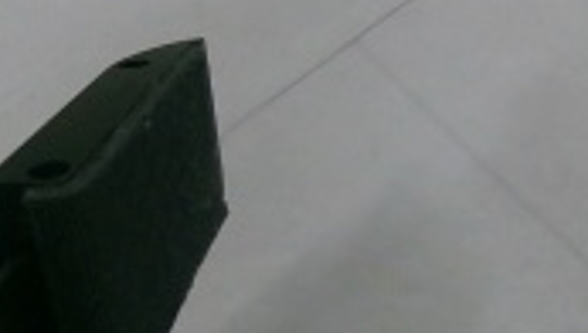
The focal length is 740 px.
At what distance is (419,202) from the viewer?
137 mm

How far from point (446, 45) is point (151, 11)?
0.063m

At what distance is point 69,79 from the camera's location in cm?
15.9

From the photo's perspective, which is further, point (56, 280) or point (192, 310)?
point (192, 310)

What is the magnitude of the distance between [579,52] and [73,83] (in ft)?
0.342

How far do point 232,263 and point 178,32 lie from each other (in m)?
0.053

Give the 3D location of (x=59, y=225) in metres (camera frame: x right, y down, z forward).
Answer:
(-0.022, 0.006, 0.077)

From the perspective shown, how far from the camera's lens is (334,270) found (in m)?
0.134

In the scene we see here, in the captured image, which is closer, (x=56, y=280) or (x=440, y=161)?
(x=56, y=280)

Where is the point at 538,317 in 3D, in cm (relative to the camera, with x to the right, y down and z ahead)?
(4.3, 2.7, 12.6)

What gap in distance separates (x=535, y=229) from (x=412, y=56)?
4.5 cm

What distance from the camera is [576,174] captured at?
0.136 meters

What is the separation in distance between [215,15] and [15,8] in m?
0.043

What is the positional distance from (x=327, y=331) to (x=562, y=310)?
4.2 cm

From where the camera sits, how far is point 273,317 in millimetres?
132

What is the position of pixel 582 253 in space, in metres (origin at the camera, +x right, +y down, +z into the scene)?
(0.053, 0.016, 0.130)

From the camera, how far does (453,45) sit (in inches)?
5.98

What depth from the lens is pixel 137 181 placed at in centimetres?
8.8

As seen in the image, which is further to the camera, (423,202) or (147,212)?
(423,202)

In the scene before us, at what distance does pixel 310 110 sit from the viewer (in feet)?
0.488

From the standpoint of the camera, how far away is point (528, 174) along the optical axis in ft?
0.451
